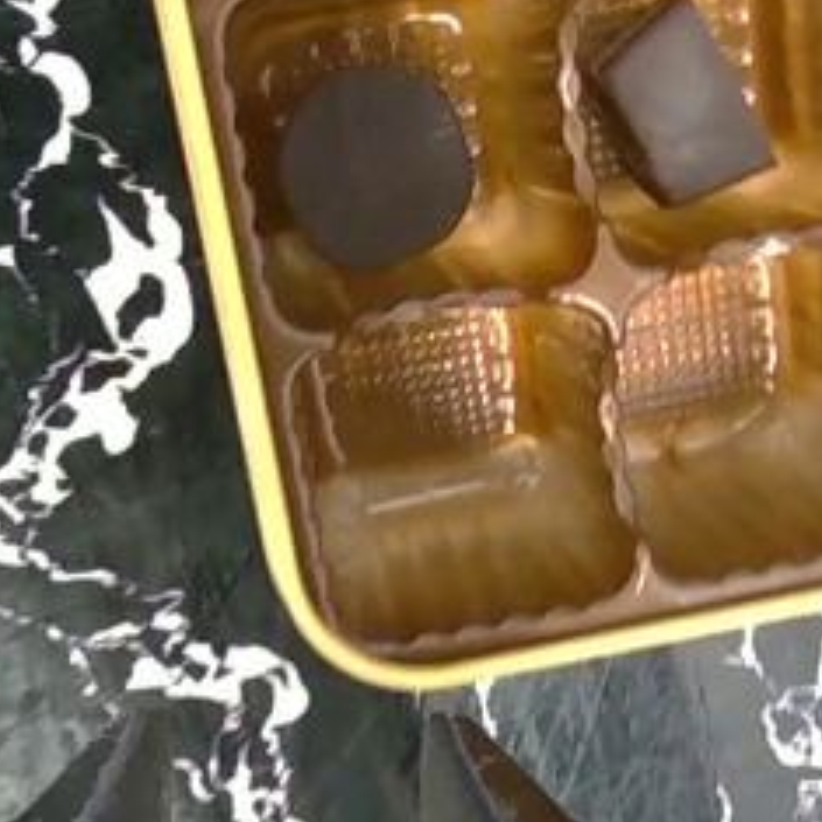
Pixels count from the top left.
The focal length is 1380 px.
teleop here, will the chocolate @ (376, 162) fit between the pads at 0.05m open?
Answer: Yes.
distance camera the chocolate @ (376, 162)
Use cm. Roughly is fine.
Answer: Approximately 20cm.
